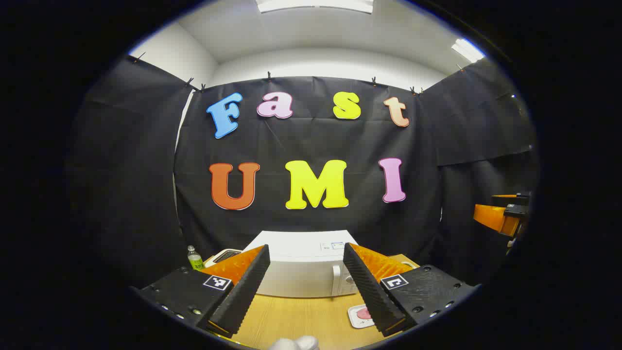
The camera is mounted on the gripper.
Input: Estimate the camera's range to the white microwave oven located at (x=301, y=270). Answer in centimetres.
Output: Maybe 36.9 cm.
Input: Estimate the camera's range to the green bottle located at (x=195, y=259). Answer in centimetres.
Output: Maybe 40.3 cm.
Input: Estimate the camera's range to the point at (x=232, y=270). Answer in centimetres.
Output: Maybe 8.5 cm.
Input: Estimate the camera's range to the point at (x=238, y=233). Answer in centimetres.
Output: Maybe 73.9 cm.
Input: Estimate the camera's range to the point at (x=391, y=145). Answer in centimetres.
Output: Maybe 81.8 cm.
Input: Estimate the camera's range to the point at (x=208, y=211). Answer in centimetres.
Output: Maybe 71.8 cm.
